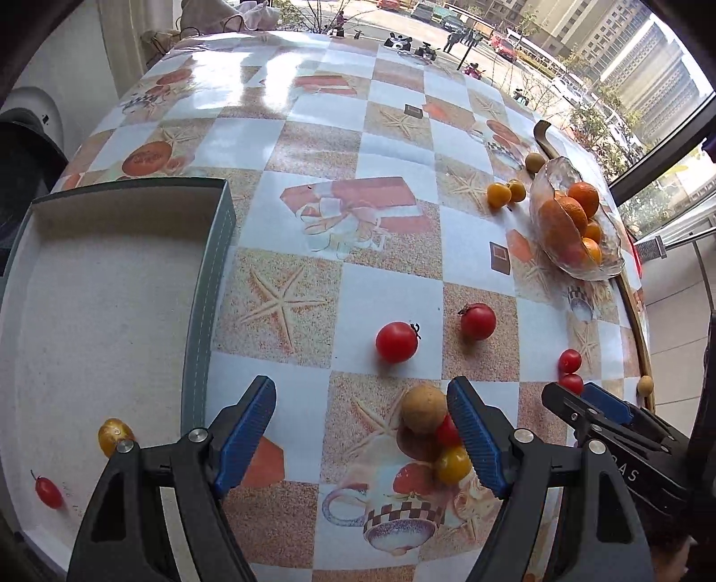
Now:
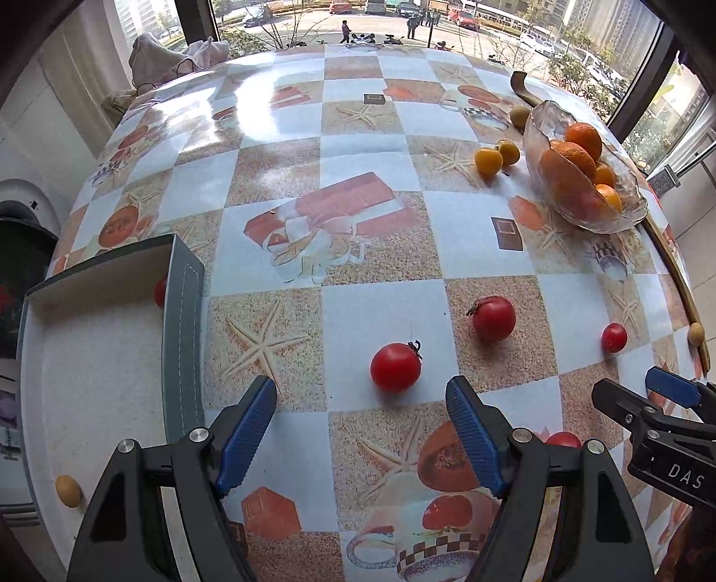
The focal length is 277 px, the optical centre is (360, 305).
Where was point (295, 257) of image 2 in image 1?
[324, 231]
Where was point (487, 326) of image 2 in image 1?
[472, 326]
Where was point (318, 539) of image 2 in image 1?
[299, 490]
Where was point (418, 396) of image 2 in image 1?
[407, 371]
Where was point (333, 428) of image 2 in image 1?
[333, 385]
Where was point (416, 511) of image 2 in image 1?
[389, 473]
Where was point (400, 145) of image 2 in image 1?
[428, 160]
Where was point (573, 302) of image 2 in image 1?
[541, 327]
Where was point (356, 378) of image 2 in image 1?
[360, 345]
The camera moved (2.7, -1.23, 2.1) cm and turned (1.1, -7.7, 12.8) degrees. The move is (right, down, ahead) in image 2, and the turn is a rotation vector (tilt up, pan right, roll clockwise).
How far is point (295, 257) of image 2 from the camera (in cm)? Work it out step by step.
Match in image 1: (324, 231)
Lens distortion: small
Corrected for the turn = (324, 231) rotated by (-1.1, 7.7, -12.8) degrees = (347, 243)
Disparity in x = 347 - 295 = 52 px
Pixels from centre = 347 - 360 = -13 px
Depth = (focal length * move right - pixels from centre * move ahead) / disparity = (277 * 2.7 - (-13) * 2.1) / 52 = (747.9 - (-27.3)) / 52 = 775.2 / 52 = 14.9 cm
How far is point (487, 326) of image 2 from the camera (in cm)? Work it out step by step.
Match in image 1: (472, 326)
Lens distortion: too large to triangulate
Depth: about 12.2 cm
